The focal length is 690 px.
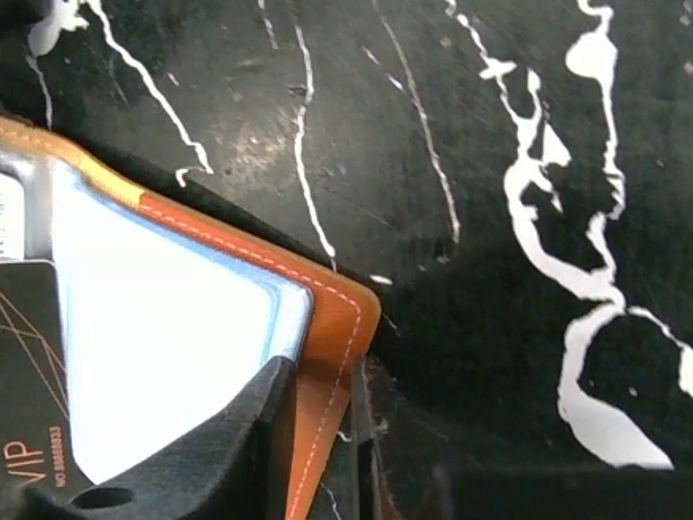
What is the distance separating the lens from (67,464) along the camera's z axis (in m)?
0.201

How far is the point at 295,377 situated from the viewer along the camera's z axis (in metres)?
0.152

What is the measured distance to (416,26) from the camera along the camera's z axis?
117 mm

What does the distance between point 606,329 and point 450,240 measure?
3.2cm

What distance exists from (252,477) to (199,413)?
0.087 meters

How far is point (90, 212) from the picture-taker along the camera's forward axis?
0.519 feet

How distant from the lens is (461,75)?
117 millimetres

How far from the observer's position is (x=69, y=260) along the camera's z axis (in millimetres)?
169

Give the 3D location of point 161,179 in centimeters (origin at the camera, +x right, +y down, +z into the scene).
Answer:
(-4.1, -1.8, 15.5)

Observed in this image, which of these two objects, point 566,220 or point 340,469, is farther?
point 340,469

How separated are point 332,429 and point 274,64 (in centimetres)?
8.1

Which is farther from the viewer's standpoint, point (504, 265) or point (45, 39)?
point (45, 39)

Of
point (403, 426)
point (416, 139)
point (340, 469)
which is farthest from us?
point (340, 469)

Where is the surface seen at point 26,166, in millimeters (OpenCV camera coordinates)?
(-73, -21, 159)

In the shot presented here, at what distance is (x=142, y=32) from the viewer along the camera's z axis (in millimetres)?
142

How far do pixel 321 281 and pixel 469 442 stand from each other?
4.7cm

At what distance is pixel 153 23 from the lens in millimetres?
140

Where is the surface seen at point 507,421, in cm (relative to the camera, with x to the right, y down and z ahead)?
(3.3, 3.3, 14.0)

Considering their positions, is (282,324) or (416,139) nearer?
(416,139)

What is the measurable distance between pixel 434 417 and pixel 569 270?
0.153 ft

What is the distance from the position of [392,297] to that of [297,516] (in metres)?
0.072

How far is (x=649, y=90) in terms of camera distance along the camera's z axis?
105mm

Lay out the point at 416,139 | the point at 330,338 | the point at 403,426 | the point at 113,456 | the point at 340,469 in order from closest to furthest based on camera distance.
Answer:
the point at 403,426 < the point at 416,139 < the point at 330,338 < the point at 340,469 < the point at 113,456
